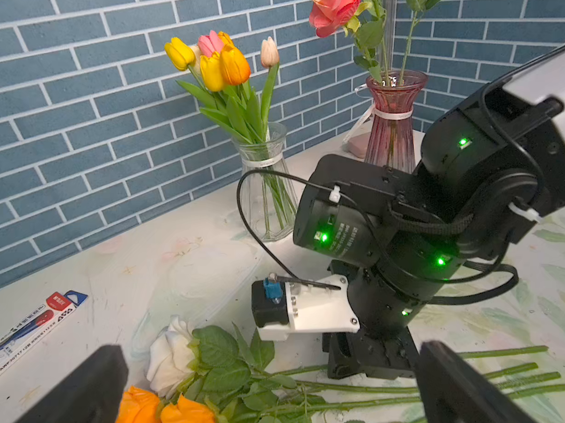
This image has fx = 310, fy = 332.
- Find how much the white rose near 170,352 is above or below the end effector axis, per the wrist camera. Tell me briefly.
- Approximately 218 mm down.
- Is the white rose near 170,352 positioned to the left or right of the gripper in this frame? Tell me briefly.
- That's left.
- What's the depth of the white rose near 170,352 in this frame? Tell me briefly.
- Somewhere near 327 mm.
